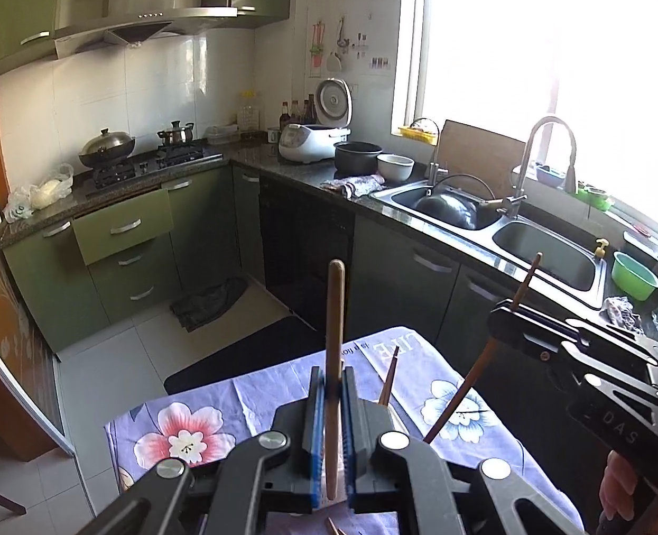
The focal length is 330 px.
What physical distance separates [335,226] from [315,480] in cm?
114.7

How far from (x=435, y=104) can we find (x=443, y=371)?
4.441 ft

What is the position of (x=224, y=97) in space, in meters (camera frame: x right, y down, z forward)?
(-0.716, -1.198, 1.965)

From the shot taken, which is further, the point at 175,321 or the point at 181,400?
the point at 175,321

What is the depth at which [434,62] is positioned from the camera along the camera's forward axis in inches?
52.07

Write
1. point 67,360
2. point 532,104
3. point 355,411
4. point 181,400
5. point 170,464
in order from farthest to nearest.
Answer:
1. point 67,360
2. point 532,104
3. point 181,400
4. point 355,411
5. point 170,464

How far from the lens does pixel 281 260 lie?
62.70 inches

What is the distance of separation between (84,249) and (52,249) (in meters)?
0.197

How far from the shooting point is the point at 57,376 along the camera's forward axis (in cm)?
121.2

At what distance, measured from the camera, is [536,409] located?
75.3 cm

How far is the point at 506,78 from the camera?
1.095 m

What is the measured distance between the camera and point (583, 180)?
97.8 cm

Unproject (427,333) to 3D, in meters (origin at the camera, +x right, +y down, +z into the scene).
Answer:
(0.329, 0.216, 1.029)

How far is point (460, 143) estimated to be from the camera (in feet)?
4.118

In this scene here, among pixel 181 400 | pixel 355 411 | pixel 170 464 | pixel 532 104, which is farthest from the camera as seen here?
pixel 532 104

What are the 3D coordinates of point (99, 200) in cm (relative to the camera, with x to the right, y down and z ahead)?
(-103.5, -32.9, 118.4)

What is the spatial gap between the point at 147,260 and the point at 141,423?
1.291 meters

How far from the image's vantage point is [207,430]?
0.447m

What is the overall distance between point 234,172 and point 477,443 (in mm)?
1619

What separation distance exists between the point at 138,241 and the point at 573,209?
1879mm

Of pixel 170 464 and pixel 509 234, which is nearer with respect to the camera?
pixel 170 464

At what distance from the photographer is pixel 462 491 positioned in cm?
6.1

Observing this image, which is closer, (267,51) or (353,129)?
(353,129)
